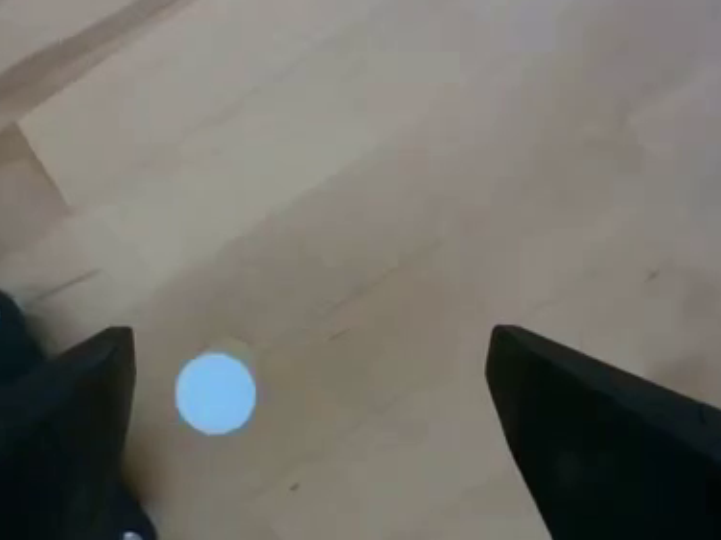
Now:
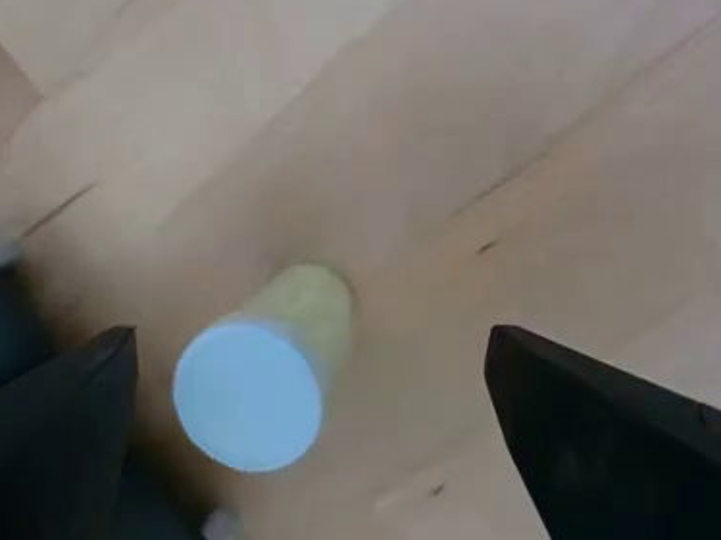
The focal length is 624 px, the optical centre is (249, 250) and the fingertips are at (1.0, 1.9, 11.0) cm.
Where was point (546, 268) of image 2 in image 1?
[366, 353]
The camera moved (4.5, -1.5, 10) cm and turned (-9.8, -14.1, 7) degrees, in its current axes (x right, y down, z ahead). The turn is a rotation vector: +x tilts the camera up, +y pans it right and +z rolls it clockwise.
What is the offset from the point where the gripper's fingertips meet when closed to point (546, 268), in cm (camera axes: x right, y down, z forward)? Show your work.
Match in image 1: (366, 353)
Lens distortion: small
With the camera's turn undone = (366, 353) rotated by (9.8, 14.1, -7) degrees = (540, 223)
Shift in y = 223 - 268 = -45 px
Pixels from centre = 223 - 250 = -27 px
Depth = (focal length * move down - pixels from centre * move ahead) / shift = (624 * (-1.5) - (-27) * 10) / (-45) = (-936 - (-270)) / (-45) = -666 / (-45) = 14.8 cm
Right of the camera = (x - centre x) * depth / focal length = (546 - 249) * 14.8 / 624 = 7.0 cm
Down from the camera = (y - centre y) * depth / focal length = (268 - 250) * 14.8 / 624 = 0.4 cm
From the fingertips = (right, down, depth) - fingertips = (7.0, 0.4, 14.8) - (1.0, 1.9, 11.0) = (6.0, -1.5, 3.8) cm
Is that point where the fingertips would close? no
